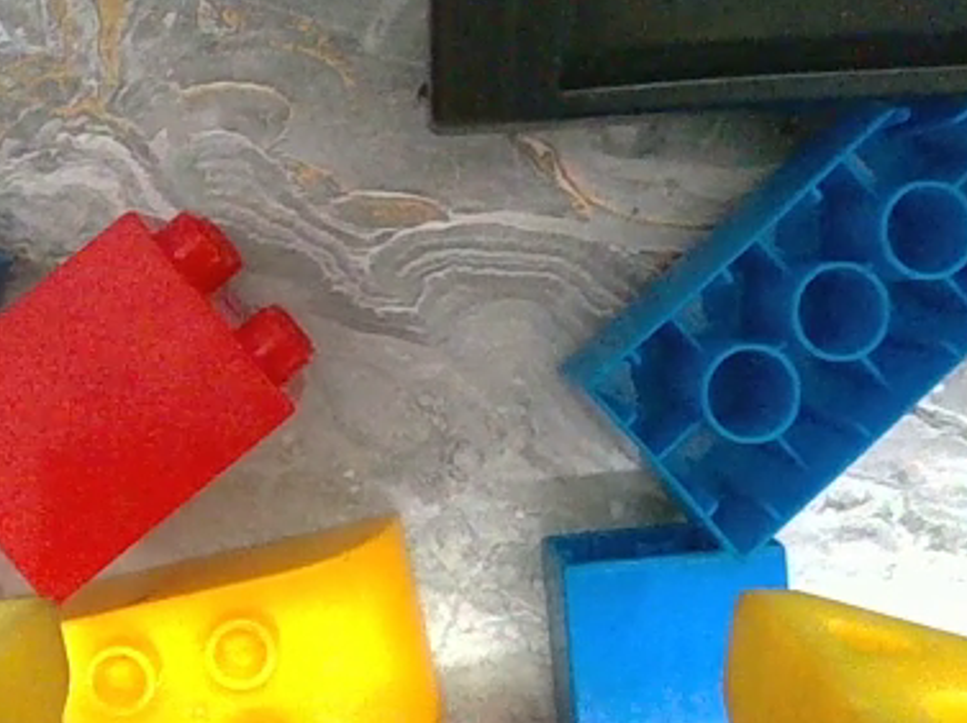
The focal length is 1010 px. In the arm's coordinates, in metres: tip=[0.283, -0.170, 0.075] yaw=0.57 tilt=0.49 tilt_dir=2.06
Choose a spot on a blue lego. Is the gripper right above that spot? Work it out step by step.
Blue lego: at (909, 232)
Spot straight below the gripper: (375, 534)
Gap right in the picture ≈ 0.072 m
Gap up in the picture ≈ 0.043 m
Picture right, in the arm's axes = (cos(yaw), sin(yaw)) = (cos(0.57), sin(0.57)) = (0.842, 0.540)
Picture up, in the arm's axes = (-sin(yaw), cos(yaw)) = (-0.540, 0.842)
Move = gap right · picture right + gap up · picture up = 0.072 · (0.842, 0.540) + 0.043 · (-0.540, 0.842) = (0.037, 0.075) m
New position = tip + move = (0.283, -0.170) + (0.037, 0.075) = (0.320, -0.095) m
Distance to move = √(0.037² + 0.075²) = 0.084 m
Lined up (within 0.02 m)? 0.084 ≥ 0.02, so no
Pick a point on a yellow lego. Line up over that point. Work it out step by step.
Yellow lego: at (252, 683)
Spot straight below the gripper: (375, 534)
Gap right in the picture ≈ -0.017 m
Gap up in the picture ≈ -0.017 m
Picture right, in the arm's axes = (cos(yaw), sin(yaw)) = (cos(0.57), sin(0.57)) = (0.842, 0.540)
Picture up, in the arm's axes = (-sin(yaw), cos(yaw)) = (-0.540, 0.842)
Move = gap right · picture right + gap up · picture up = -0.017 · (0.842, 0.540) + (-0.017) · (-0.540, 0.842) = (-0.005, -0.023) m
New position = tip + move = (0.283, -0.170) + (-0.005, -0.023) = (0.278, -0.193) m
Distance to move = √((-0.005)² + (-0.023)²) = 0.024 m
Lined up already (within 0.02 m)? 0.024 ≥ 0.02, so no
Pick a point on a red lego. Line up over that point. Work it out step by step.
Red lego: at (111, 393)
Spot straight below the gripper: (375, 534)
Gap right in the picture ≈ -0.032 m
Gap up in the picture ≈ 0.022 m
Picture right, in the arm's axes = (cos(yaw), sin(yaw)) = (cos(0.57), sin(0.57)) = (0.842, 0.540)
Picture up, in the arm's axes = (-sin(yaw), cos(yaw)) = (-0.540, 0.842)
Move = gap right · picture right + gap up · picture up = -0.032 · (0.842, 0.540) + 0.022 · (-0.540, 0.842) = (-0.039, 0.001) m
New position = tip + move = (0.283, -0.170) + (-0.039, 0.001) = (0.244, -0.169) m
Distance to move = √((-0.039)² + 0.001²) = 0.039 m
Lined up already (within 0.02 m)? 0.039 ≥ 0.02, so no
